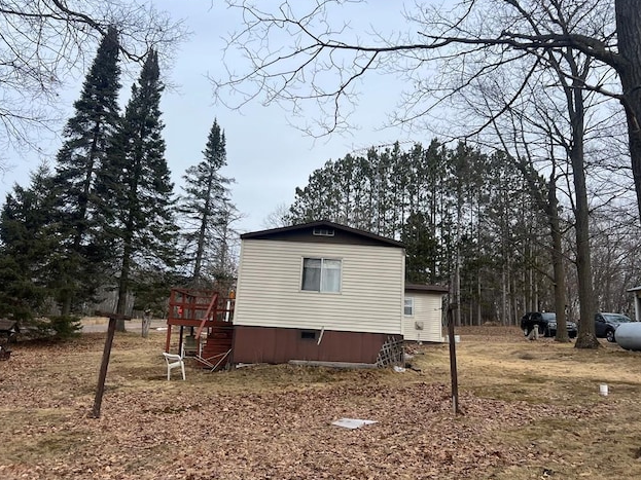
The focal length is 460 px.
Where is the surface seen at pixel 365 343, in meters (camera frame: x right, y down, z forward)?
(1.18, 2.71, 11.99)

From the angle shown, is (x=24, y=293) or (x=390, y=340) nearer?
(x=390, y=340)

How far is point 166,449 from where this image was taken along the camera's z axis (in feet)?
17.0

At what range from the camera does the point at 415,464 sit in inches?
181

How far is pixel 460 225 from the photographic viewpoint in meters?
35.3

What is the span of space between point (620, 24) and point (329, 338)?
30.9 ft

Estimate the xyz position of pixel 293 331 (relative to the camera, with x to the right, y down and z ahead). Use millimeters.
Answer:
(-697, 2390, 11976)

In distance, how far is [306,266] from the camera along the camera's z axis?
483 inches

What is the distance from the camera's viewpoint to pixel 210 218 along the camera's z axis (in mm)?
30942

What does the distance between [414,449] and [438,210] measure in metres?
32.3

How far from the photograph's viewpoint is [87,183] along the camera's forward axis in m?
20.6

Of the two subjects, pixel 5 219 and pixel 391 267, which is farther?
pixel 5 219

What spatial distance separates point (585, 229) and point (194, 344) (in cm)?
1482

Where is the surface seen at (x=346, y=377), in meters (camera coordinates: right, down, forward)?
(0.60, 3.23, 10.74)

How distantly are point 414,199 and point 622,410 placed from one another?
3042 cm

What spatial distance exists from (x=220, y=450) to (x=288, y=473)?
1.08 meters

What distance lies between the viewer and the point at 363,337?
12002 millimetres

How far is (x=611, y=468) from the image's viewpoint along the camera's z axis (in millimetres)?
4275

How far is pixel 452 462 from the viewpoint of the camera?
4.62 metres

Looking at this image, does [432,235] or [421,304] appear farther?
[432,235]

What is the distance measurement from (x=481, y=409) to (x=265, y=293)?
651 centimetres

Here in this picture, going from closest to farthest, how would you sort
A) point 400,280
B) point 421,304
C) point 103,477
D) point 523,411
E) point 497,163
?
1. point 103,477
2. point 523,411
3. point 400,280
4. point 421,304
5. point 497,163

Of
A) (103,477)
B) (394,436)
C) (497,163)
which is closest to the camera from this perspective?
(103,477)
